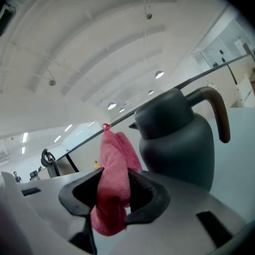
(1) Depth to the kettle at (178, 144), please.
A: 8.5 cm B: 1.8 cm C: 4.0 cm D: 18.2 cm
Solution: A
(2) Please report the distance between the lens and the cloth at (114, 159).
A: 16.9 cm B: 4.9 cm C: 31.5 cm D: 9.1 cm
Solution: D
(3) If I drew a straight line from the point at (126, 199) to the cloth at (114, 159), how long would it be?
A: 5.0 cm B: 2.6 cm
Solution: A
(4) What depth would a depth sensor at the camera report for the point at (72, 170)?
A: 57.8 cm B: 195.4 cm C: 86.7 cm D: 130.2 cm
Solution: A
(5) How far away does the point at (126, 199) sit from the point where this was shot?
A: 6.7 cm B: 12.2 cm
Solution: A
(6) Of the point at (84, 160) and the point at (145, 172), which one is farther from the camera?
A: the point at (84, 160) B: the point at (145, 172)
Solution: A
(7) In this picture, how far from the camera is the point at (171, 140)?
A: 9.0 cm B: 19.1 cm C: 13.2 cm D: 27.9 cm
Solution: A
(8) Is it the point at (155, 152) or the point at (100, 184) that's closer to the camera?
A: the point at (100, 184) B: the point at (155, 152)
Solution: A
